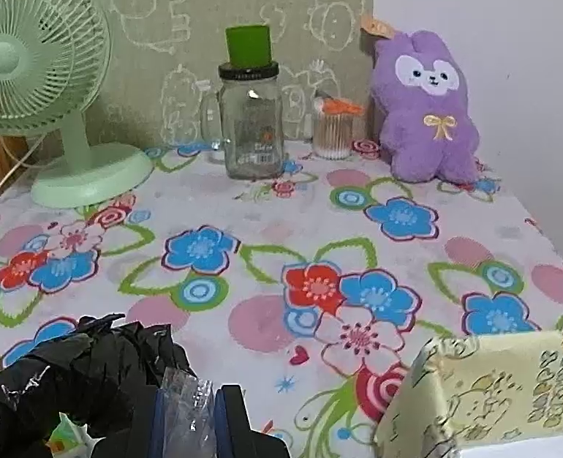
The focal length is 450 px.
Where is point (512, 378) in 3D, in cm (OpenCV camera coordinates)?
(12.5, 7.2, 20.5)

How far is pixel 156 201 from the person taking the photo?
52.1 cm

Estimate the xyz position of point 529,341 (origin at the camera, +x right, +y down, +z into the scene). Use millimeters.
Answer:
(128, 50, 198)

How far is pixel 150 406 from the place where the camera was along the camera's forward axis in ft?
0.328

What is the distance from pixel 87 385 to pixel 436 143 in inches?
20.22

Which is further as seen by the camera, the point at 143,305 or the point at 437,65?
the point at 437,65

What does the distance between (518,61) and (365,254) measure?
1.559 feet

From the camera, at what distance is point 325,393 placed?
0.948 ft

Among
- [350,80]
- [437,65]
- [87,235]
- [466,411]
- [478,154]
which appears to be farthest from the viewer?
[478,154]

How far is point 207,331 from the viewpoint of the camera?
338 millimetres

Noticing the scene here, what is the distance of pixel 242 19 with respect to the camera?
1.944 feet

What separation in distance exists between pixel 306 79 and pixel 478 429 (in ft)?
1.768

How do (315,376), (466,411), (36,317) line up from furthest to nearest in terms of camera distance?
(36,317), (315,376), (466,411)

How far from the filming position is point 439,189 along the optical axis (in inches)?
21.57

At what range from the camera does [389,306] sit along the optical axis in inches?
14.27

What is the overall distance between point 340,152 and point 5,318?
0.467m

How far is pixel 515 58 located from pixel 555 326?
47.1 cm

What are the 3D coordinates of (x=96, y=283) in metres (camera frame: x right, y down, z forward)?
(-0.170, 0.049, 0.389)

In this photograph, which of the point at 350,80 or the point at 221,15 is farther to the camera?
the point at 350,80

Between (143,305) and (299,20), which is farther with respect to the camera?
(299,20)

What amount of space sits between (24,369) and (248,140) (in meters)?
0.448

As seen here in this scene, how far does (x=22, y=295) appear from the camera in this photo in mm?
374

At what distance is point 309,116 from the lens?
66.1 cm
